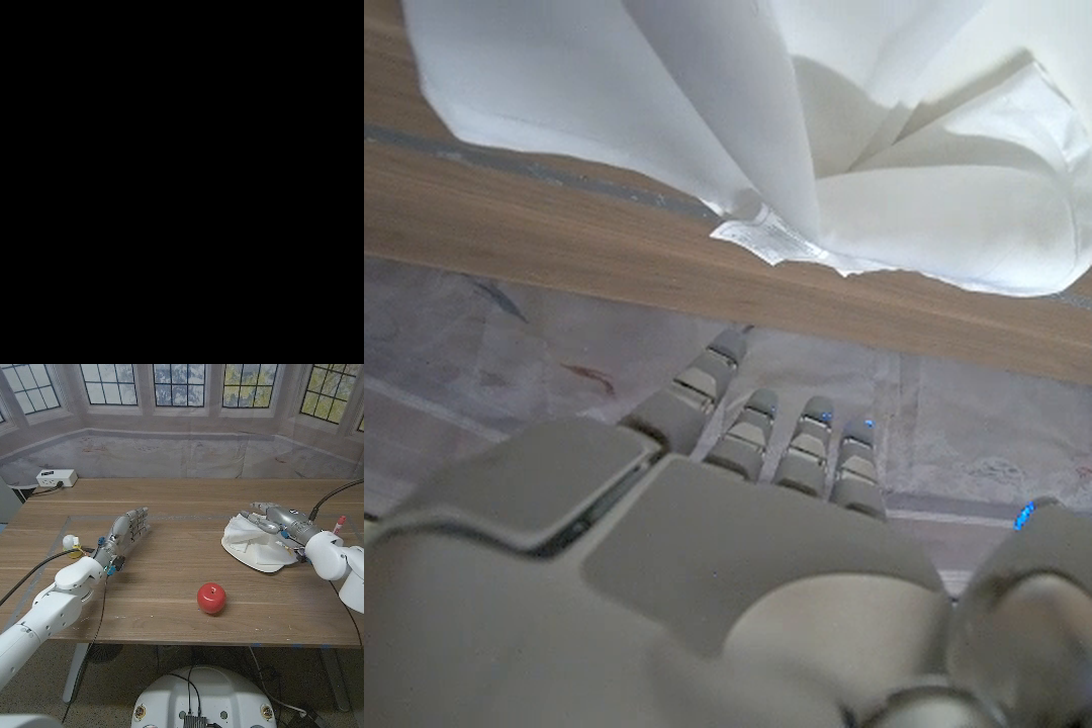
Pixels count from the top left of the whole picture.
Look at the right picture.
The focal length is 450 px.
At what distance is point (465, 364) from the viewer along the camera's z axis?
0.527 metres

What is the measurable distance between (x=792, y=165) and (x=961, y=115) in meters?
0.086

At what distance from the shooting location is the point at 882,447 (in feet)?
1.871

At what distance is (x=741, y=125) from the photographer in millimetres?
129

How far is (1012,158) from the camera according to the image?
16.5 centimetres

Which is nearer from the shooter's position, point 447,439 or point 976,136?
point 976,136

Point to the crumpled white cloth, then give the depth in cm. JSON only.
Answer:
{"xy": [836, 122], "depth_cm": 18.4}

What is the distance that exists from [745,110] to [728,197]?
0.372 ft

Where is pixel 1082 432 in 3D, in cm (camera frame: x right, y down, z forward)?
(59.0, 10.4, 64.2)

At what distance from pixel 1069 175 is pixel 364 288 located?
60.5cm

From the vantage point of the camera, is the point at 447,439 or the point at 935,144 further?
the point at 447,439

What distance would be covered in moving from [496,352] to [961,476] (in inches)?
22.92

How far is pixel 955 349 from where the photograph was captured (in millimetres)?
539

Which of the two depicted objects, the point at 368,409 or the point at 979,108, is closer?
the point at 979,108

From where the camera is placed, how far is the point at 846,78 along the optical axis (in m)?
0.163

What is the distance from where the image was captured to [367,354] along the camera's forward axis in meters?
0.521

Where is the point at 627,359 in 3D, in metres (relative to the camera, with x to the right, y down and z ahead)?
(-0.107, -0.004, 0.548)

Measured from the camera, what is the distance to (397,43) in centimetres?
22.5
